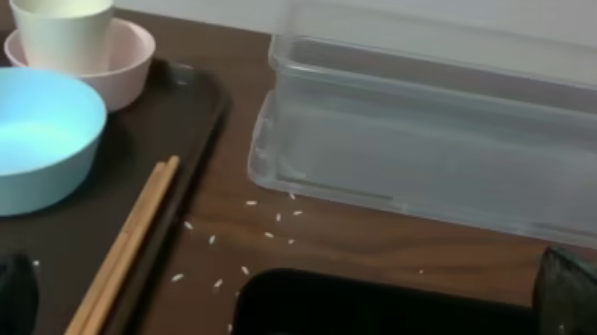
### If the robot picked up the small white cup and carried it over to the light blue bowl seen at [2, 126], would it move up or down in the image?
down

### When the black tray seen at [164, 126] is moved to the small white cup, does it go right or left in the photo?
left

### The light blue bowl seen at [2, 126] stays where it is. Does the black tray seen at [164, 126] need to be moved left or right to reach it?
left

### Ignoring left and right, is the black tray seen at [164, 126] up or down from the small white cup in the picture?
down

